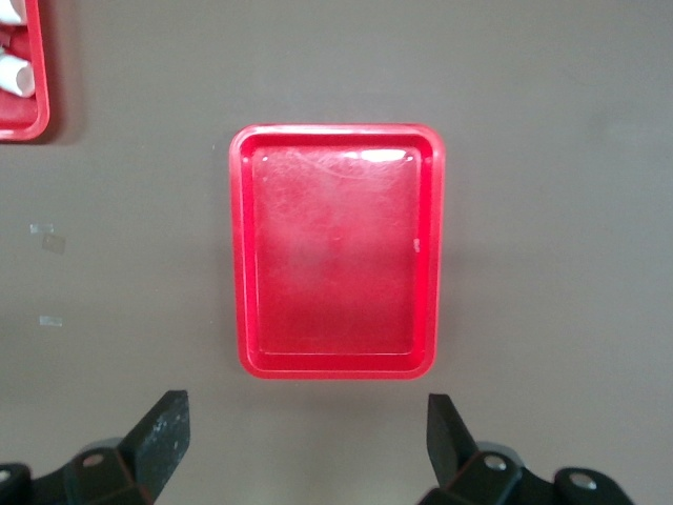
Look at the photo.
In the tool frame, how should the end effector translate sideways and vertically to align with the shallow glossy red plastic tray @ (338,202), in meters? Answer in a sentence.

The in-plane displacement from the gripper axis to the shallow glossy red plastic tray @ (338,202) amounts to 0.013 m to the right and 0.084 m up.

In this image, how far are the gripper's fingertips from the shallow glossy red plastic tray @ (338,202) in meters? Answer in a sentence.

The shallow glossy red plastic tray @ (338,202) is 0.396 m away.

